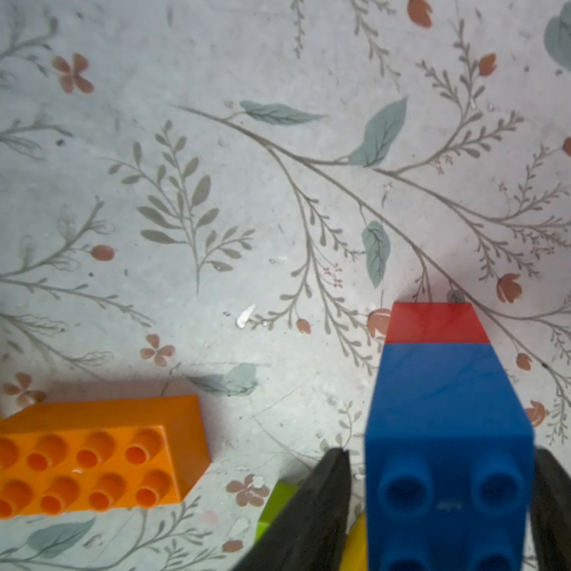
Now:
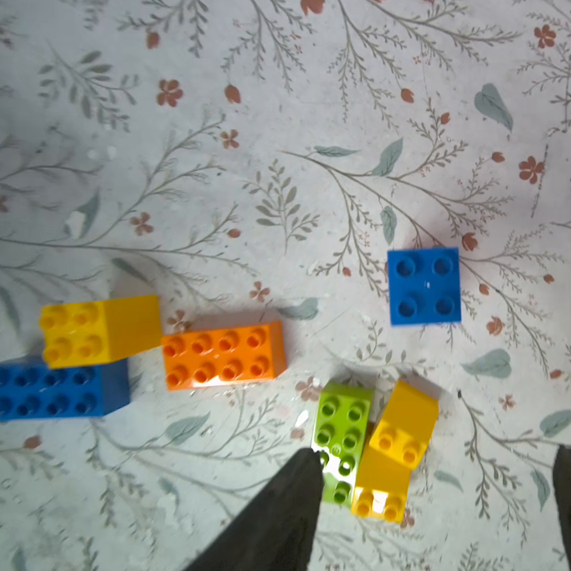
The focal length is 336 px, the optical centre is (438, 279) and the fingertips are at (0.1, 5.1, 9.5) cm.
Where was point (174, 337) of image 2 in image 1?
[1, 438]
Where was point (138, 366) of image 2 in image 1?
out of view
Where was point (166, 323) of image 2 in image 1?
[2, 392]
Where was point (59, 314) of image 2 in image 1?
out of view
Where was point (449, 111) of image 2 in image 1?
[497, 51]
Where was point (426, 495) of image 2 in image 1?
out of view
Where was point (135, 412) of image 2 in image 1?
out of view
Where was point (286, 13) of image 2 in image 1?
out of view
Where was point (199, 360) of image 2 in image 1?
[48, 475]
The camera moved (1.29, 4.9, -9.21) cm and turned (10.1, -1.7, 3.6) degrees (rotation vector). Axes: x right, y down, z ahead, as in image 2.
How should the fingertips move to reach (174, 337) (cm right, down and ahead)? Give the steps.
Same point in image 1: (1, 438)
Lens distortion: small
Without the rotation = (1, 438) rotated by (-10.1, 1.7, -3.6) degrees = (-7, 540)
Parallax in y = 540 - 337 = 203 px
Pixels from centre = 540 - 279 = 261 px
Depth = (focal length * move down - pixels from centre * move ahead) / parallax = (336 * 4.9 - 261 * (-9.21)) / 203 = (1646.4 - (-2403.81)) / 203 = 4050.21 / 203 = 20.0 cm
Right of the camera ≈ -15.8 cm
Down from the camera ≈ 3.2 cm
From the fingertips = (right, down, depth) - fingertips = (-15.8, 3.2, 20.0) - (0.1, 5.1, 9.5) = (-15.9, -1.9, 10.5) cm
Between the fingers? no
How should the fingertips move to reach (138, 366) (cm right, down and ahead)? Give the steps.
Same point in image 1: out of view, so can't triangulate
Estimated depth ≈ 22.0 cm
Right of the camera ≈ -19.8 cm
Down from the camera ≈ 5.3 cm
From the fingertips = (right, down, depth) - fingertips = (-19.8, 5.3, 22.0) - (0.1, 5.1, 9.5) = (-19.9, 0.2, 12.5) cm
Between the fingers? no
